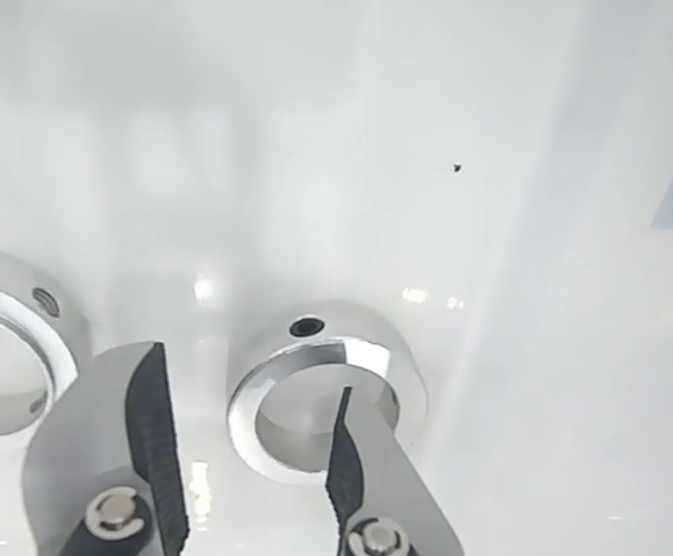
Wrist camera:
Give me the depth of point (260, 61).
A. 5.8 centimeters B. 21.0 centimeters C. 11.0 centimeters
C.
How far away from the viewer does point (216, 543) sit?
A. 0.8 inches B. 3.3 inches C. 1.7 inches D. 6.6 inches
D.
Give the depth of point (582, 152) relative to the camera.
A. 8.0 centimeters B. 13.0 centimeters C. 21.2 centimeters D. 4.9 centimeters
B.
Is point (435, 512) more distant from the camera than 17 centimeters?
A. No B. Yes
A.
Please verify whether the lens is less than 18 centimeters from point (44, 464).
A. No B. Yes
B.
